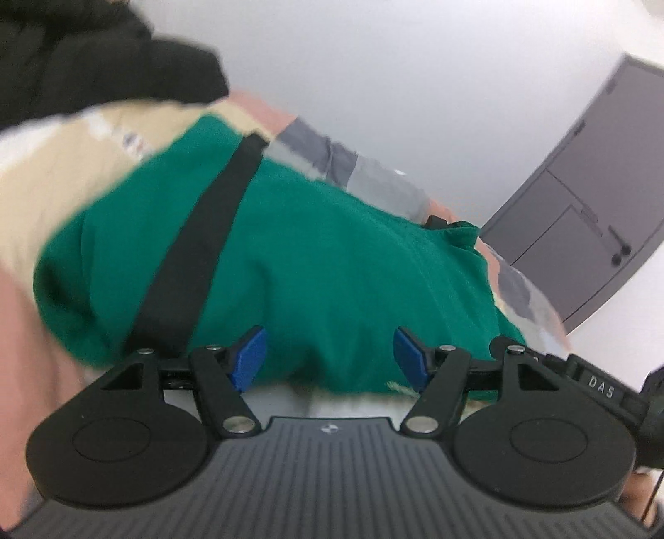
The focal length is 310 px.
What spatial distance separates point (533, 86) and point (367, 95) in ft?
3.05

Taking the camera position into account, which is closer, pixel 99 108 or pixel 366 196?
pixel 99 108

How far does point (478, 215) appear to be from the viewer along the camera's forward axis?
5.758 ft

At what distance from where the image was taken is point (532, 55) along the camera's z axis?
107.4cm

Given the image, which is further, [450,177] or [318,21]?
[450,177]

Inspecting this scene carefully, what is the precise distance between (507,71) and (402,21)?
0.59m

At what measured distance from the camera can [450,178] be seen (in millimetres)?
1613

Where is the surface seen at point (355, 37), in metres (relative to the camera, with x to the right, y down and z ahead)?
(0.099, -1.069, 1.162)

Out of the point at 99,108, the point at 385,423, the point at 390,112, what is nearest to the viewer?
the point at 385,423

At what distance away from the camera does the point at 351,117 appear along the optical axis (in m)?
1.45

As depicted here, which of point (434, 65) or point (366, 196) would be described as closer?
point (366, 196)

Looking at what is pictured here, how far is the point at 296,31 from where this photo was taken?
3.767 feet

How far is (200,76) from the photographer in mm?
410

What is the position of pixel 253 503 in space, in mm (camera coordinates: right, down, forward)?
(-14, 42, 41)

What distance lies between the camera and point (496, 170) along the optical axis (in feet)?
5.06

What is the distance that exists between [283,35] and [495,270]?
136.1 cm

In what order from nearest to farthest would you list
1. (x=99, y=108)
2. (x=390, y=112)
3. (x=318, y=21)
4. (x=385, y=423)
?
(x=385, y=423) < (x=99, y=108) < (x=318, y=21) < (x=390, y=112)

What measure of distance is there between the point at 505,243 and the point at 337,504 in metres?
1.84

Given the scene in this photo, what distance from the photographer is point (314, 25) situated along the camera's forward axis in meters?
1.13

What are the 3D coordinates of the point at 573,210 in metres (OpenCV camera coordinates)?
(1.240, -0.285, 1.232)

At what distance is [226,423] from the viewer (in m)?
0.06

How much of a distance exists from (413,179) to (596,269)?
1098 mm

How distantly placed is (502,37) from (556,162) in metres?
0.77
